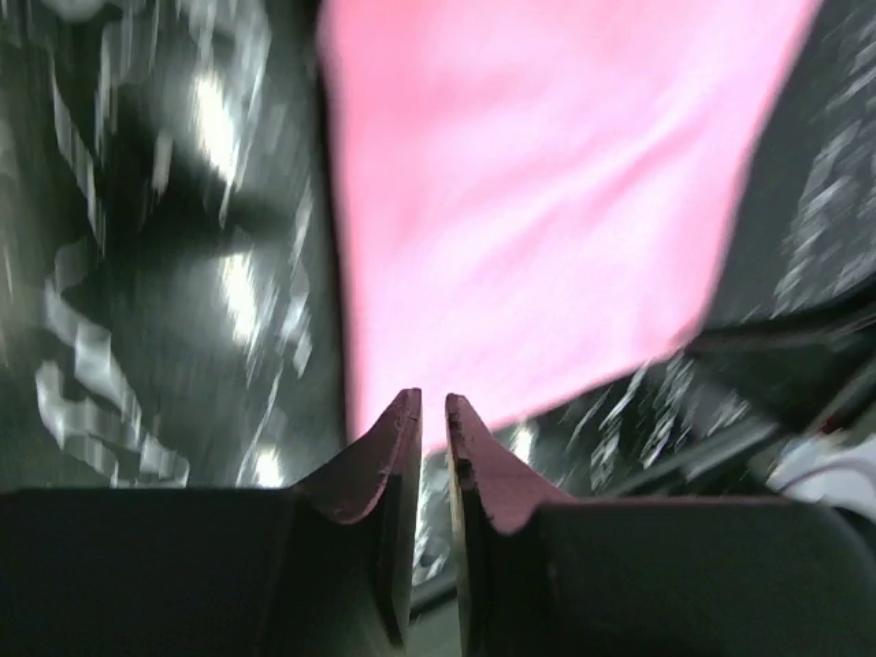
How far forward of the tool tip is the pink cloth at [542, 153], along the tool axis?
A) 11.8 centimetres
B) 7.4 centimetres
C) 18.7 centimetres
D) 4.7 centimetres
A
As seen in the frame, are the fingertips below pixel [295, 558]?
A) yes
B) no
B
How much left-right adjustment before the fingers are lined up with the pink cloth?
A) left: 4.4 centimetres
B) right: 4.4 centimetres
B
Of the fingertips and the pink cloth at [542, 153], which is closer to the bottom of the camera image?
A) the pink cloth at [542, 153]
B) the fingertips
B
